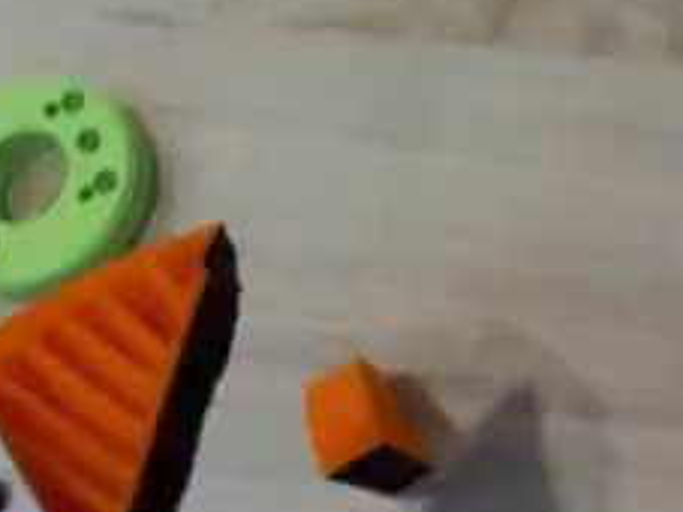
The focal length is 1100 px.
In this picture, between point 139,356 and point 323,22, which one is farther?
point 323,22

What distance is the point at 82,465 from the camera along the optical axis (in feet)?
0.517

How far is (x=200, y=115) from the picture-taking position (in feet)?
1.447

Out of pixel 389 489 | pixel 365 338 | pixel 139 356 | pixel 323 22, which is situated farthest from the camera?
pixel 323 22

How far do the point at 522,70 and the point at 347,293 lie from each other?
10.7cm

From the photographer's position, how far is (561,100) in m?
0.404

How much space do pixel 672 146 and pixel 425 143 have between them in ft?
0.300

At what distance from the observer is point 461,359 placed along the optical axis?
1.265ft

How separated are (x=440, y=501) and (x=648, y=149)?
14.6 cm

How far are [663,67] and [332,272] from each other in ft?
0.475

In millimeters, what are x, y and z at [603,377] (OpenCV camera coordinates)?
(90, 42, 371)

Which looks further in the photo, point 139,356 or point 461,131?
point 461,131

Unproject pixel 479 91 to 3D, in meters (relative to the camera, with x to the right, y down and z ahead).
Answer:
(0.053, -0.063, 0.414)

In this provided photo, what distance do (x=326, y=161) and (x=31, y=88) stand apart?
0.392ft

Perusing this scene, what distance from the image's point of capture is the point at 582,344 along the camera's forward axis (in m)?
0.376

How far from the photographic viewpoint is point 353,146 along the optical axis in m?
0.420

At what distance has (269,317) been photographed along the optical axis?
0.409 metres

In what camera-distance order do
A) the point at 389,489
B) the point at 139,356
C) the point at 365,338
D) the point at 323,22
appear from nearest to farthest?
1. the point at 139,356
2. the point at 389,489
3. the point at 365,338
4. the point at 323,22

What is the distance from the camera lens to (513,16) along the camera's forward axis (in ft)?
1.380

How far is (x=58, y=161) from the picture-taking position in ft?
1.469

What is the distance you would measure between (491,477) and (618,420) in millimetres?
47

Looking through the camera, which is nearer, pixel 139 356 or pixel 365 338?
pixel 139 356

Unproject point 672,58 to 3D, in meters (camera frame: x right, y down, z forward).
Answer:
(0.124, -0.074, 0.398)
